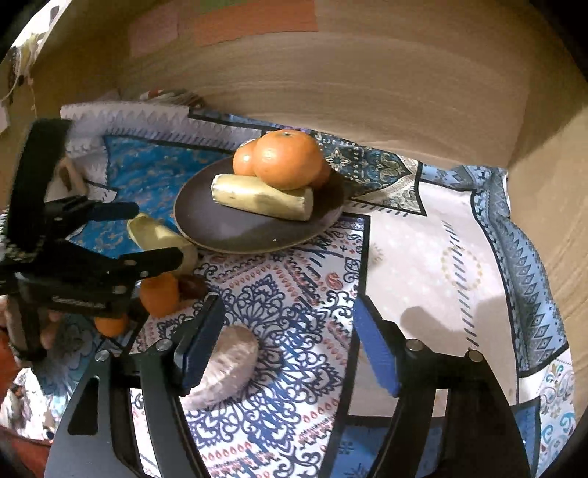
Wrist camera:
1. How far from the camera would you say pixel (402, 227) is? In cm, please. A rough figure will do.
22 cm
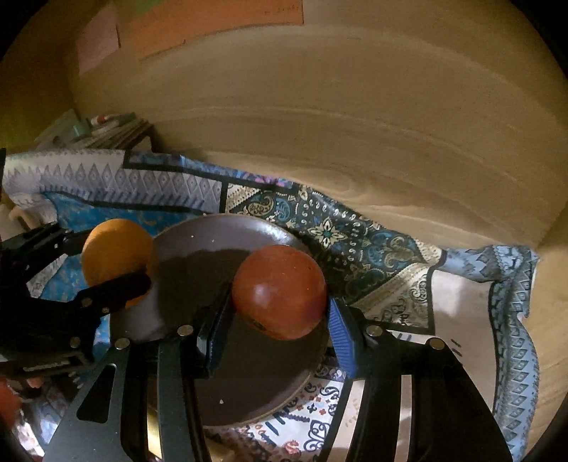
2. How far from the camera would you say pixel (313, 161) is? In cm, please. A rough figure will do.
20 cm
